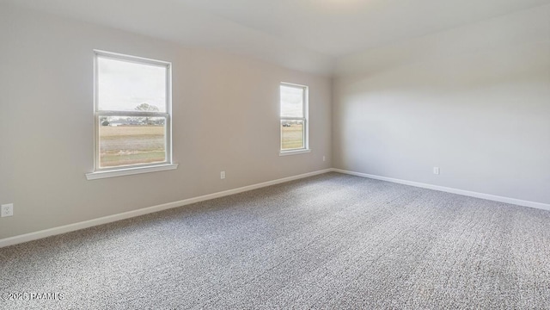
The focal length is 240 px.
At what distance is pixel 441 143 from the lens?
4.35 metres

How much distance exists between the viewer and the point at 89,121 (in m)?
2.79

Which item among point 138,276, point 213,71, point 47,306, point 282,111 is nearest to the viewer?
point 47,306

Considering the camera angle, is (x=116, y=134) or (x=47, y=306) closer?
(x=47, y=306)

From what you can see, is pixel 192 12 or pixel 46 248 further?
pixel 192 12

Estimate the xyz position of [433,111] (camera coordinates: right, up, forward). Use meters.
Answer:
(2.86, 0.78, 4.40)

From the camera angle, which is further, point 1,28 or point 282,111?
point 282,111

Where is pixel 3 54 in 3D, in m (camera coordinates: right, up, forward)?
(-2.55, 0.94, 2.29)

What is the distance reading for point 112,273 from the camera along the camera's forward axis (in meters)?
1.92

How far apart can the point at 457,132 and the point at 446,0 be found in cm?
223

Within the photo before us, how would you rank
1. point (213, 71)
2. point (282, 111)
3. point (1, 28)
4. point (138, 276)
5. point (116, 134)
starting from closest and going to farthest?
point (138, 276) < point (1, 28) < point (116, 134) < point (213, 71) < point (282, 111)

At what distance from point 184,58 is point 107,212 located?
226cm

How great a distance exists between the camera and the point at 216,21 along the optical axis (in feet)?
10.6

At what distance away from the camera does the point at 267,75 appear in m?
4.59

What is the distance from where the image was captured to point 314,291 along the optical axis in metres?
1.70

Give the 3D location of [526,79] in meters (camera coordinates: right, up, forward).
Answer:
(3.59, 1.07, 3.48)

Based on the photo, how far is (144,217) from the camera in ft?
10.2

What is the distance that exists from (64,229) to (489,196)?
5825 mm

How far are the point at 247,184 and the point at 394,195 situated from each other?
2527 mm

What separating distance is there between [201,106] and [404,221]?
3183 mm

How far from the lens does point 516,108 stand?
3.57 meters

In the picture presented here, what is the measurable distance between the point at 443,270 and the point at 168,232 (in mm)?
2624

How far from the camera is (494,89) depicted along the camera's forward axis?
3748mm
